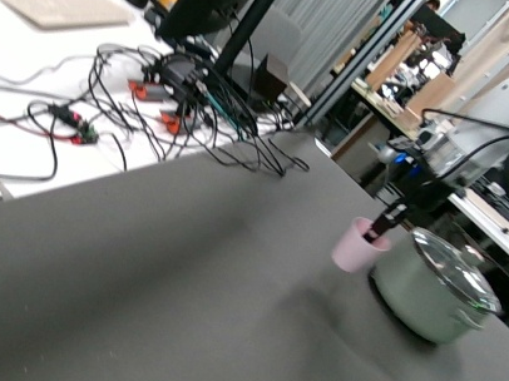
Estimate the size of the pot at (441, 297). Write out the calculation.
Real size ≈ 22.0 cm
Edge pixels: (394, 247), (470, 329)
Apparent size = √((470 - 394)² + (329 - 247)²) = 112 px
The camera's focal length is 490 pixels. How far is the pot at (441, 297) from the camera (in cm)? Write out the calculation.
Depth = focal length · real size / apparent size = 490 · 22.0 / 112 = 96.2 cm
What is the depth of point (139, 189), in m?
0.826
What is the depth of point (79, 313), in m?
0.577
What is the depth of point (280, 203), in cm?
110.9
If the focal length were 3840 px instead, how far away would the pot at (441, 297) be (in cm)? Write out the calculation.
Depth = focal length · real size / apparent size = 3840 · 22.0 / 112 = 754.3 cm
